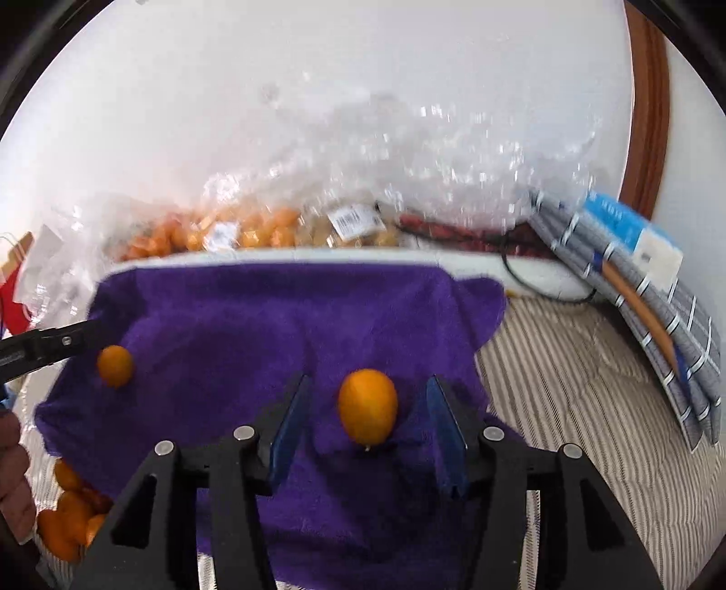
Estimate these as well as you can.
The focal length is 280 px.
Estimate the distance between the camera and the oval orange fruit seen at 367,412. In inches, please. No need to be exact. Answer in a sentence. That's 5 inches.
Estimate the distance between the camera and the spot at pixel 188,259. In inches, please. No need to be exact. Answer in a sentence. That's 9 inches.
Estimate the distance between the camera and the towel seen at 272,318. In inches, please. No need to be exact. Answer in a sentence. That's 8 inches.
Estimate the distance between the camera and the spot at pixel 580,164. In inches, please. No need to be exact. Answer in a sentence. That's 11 inches.
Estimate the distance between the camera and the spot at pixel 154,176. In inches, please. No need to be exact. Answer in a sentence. That's 12 inches.
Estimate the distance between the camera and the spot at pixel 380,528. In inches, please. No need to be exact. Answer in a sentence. That's 4 inches.
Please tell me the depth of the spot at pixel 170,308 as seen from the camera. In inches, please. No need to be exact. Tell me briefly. Close to 9 inches.
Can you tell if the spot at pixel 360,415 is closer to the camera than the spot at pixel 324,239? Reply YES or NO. YES.
